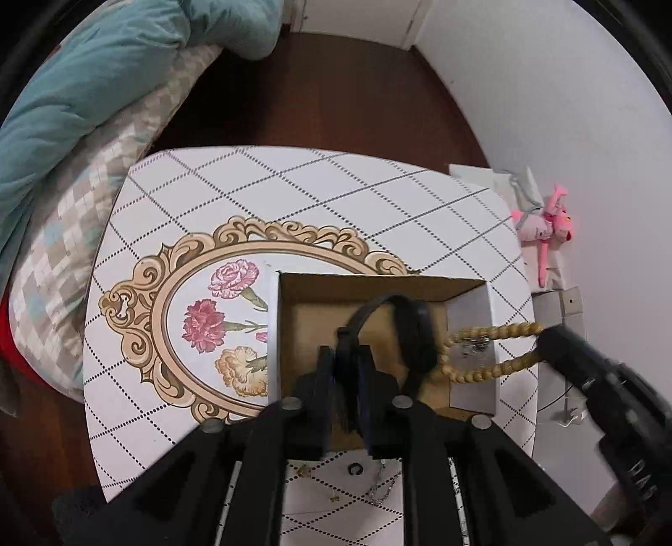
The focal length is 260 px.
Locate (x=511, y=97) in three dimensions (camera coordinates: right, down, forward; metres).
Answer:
(0.714, -0.776, 0.659)

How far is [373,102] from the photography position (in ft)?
3.285

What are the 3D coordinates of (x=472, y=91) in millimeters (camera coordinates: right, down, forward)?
(680, -984, 891)

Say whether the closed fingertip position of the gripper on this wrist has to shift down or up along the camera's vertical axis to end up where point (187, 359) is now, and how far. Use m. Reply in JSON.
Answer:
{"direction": "down", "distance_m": 0.032}

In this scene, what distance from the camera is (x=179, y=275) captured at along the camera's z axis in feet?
0.708

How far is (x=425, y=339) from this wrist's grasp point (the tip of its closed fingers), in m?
0.070

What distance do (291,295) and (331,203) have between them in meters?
0.116

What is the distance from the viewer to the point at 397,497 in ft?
0.638

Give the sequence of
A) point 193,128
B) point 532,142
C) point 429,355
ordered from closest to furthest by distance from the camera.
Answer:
point 429,355
point 532,142
point 193,128

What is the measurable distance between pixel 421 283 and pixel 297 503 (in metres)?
0.235

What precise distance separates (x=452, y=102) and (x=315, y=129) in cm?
86.8

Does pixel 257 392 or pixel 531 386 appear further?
pixel 531 386

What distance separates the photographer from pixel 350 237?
10.27 inches

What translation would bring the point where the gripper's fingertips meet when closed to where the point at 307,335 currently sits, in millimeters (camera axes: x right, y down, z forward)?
(-27, 9, 94)

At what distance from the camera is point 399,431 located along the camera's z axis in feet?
0.229

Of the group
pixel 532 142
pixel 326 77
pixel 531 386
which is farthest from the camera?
pixel 326 77

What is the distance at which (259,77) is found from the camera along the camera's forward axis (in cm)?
93.1

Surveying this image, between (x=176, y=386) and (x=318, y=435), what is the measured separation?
0.192m

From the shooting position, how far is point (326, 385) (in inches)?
3.58

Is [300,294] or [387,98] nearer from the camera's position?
[300,294]

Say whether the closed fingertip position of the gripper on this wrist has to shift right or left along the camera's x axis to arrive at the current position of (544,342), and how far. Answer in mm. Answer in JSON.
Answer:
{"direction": "right", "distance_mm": 105}

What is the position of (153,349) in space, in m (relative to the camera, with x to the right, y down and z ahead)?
(-0.175, 0.060, 0.192)

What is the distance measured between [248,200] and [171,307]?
5.32 inches

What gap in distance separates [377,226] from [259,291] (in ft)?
0.461

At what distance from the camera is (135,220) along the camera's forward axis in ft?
0.716

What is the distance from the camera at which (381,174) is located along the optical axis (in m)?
0.294
